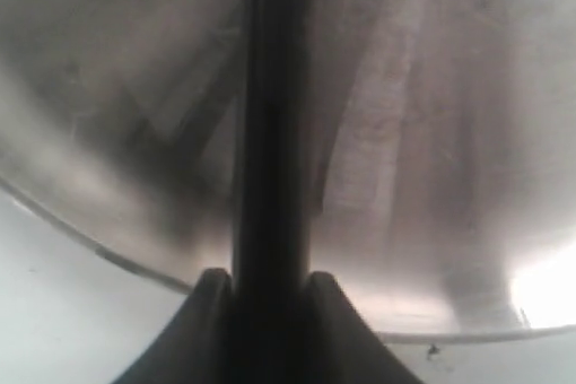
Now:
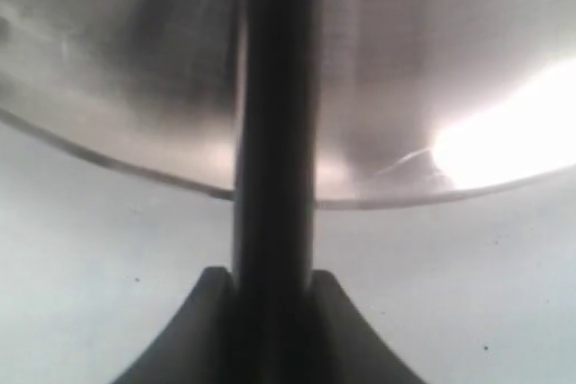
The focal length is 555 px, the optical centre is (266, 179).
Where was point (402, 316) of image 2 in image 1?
out of view
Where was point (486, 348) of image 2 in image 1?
out of view
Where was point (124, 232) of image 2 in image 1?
out of view
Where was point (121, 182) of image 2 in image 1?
hidden
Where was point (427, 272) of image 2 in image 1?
out of view
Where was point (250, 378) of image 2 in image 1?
moved
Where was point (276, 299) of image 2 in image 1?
moved
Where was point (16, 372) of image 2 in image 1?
out of view
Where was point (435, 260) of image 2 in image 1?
out of view
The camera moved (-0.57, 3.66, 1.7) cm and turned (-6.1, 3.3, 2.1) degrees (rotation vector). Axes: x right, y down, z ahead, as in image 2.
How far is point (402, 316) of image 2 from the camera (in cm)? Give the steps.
In image 1: out of view, so can't triangulate
Estimated depth ≈ 16.9 cm
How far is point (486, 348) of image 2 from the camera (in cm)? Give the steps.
In image 1: out of view, so can't triangulate
Estimated depth ≈ 17.8 cm
